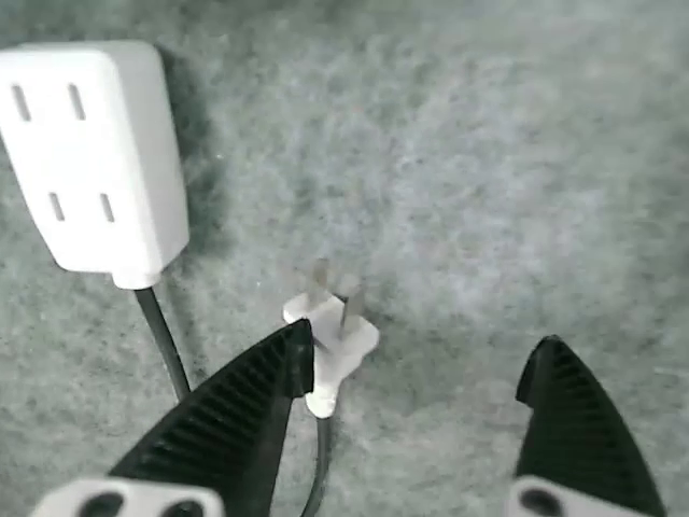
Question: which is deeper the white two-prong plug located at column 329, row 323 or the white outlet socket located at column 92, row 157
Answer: The white two-prong plug

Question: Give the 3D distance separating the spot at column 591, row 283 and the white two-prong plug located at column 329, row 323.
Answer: 2.8 in

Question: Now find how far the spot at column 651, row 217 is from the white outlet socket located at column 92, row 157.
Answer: 5.2 in

